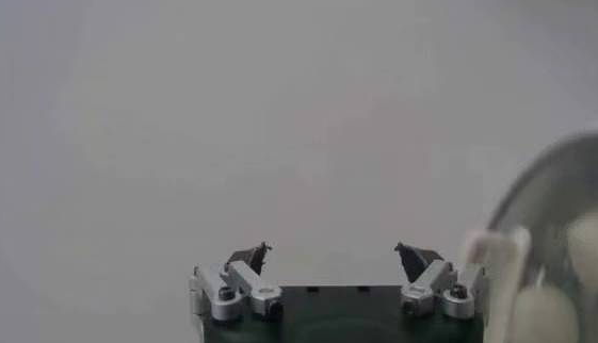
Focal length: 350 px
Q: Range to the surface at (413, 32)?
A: Around 65.3 cm
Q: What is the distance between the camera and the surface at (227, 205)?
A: Around 61.3 cm
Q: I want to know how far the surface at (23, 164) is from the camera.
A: Around 57.5 cm
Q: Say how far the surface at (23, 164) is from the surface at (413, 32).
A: Around 70.7 cm
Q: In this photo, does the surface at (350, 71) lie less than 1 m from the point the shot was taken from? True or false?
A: True
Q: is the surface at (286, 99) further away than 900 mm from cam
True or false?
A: False
